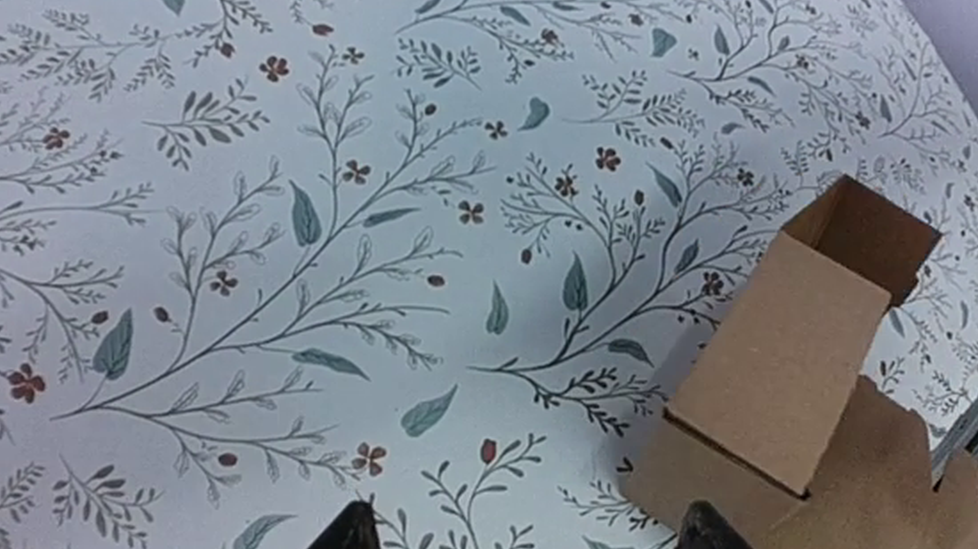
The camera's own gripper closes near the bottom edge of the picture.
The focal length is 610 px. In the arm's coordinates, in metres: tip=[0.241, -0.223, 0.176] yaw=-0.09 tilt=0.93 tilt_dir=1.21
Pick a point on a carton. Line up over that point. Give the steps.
Carton: at (815, 464)
Spot straight below the gripper: (395, 508)
Error right in the picture ~ 0.126 m
Error up in the picture ~ 0.012 m
Picture right, in the arm's axes = (cos(yaw), sin(yaw)) = (cos(-0.09), sin(-0.09)) = (0.996, -0.090)
Picture up, in the arm's axes = (-sin(yaw), cos(yaw)) = (0.090, 0.996)
Move = error right * picture right + error up * picture up = 0.126 * (0.996, -0.090) + 0.012 * (0.090, 0.996) = (0.127, 0.001) m
Goal = tip + move = (0.241, -0.223) + (0.127, 0.001) = (0.368, -0.222) m
Distance to move = sqrt(0.127**2 + 0.001**2) = 0.127 m
Already lined up (within 0.02 m)? 0.127 >= 0.02, so no
